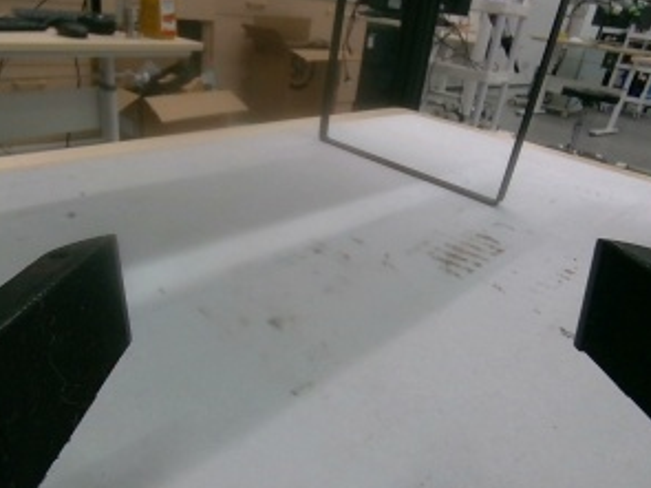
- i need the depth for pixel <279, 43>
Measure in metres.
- 2.618m
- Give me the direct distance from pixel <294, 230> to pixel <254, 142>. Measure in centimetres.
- 19.0cm
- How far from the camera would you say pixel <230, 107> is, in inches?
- 93.2in
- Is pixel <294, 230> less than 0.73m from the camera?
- yep
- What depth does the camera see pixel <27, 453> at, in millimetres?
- 59mm
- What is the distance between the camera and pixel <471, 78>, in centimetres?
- 257.2cm
